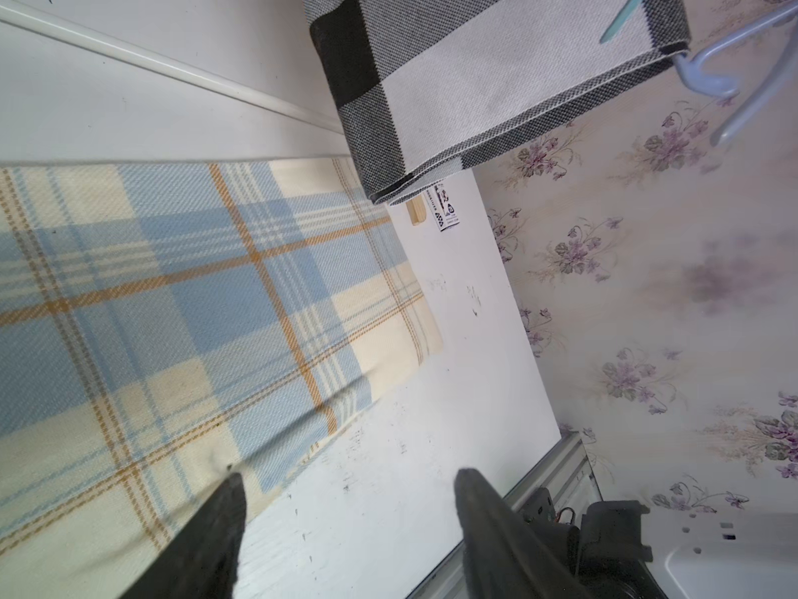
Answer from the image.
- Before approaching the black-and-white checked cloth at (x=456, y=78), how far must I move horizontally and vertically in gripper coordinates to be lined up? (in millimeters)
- It's 82 mm right and 112 mm up in the gripper's frame.
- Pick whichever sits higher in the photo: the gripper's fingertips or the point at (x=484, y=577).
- The gripper's fingertips are higher in the photo.
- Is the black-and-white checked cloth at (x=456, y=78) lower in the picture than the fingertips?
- No.
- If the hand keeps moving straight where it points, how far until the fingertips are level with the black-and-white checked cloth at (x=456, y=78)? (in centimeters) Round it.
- About 25 cm, forward only.
